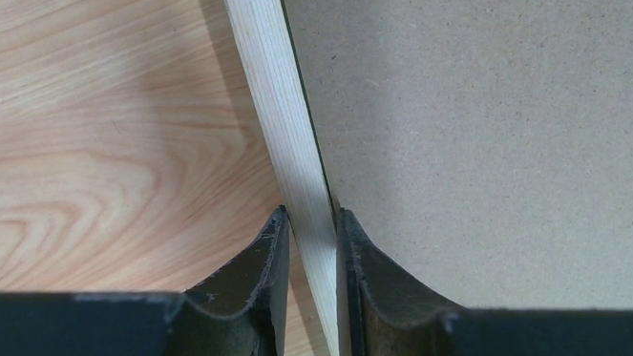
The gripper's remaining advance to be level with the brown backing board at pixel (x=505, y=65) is 3.9 cm.
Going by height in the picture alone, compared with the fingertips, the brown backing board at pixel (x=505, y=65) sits higher.
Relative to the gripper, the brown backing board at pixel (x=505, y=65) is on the right.
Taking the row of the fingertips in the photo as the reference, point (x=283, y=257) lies below it.
